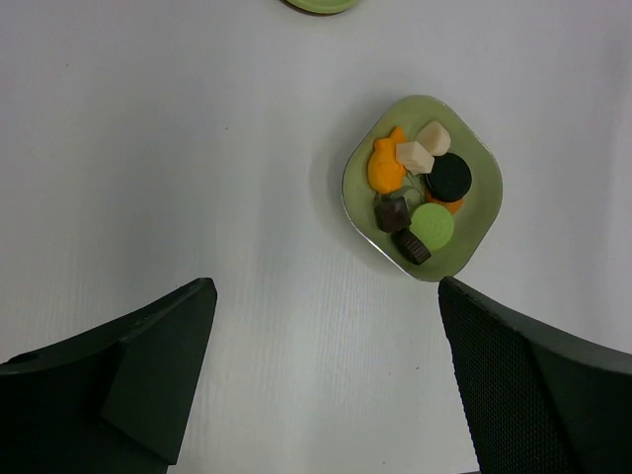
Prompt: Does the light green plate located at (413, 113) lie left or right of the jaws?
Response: Should be right.

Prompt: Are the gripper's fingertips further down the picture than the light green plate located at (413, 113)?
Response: Yes.

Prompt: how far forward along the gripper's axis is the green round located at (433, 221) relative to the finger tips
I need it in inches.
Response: I'd say 6.2 inches.

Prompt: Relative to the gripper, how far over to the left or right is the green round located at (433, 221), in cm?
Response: My estimate is 9.9 centimeters right.

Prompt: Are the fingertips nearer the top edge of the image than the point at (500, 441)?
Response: Yes.

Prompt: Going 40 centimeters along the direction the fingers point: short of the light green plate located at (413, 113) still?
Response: No.

